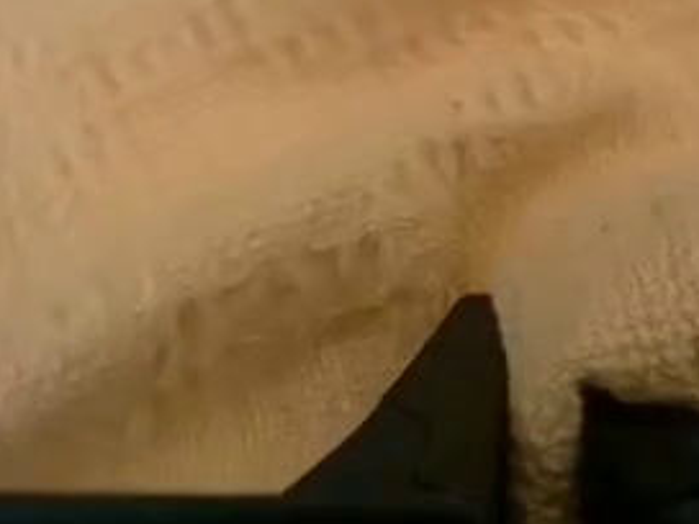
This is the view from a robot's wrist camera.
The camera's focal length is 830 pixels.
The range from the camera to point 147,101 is 5.5 in.
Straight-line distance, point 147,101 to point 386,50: 1.6 in.
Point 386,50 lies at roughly 5.4 in from the camera.
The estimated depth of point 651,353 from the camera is 3.2 in.
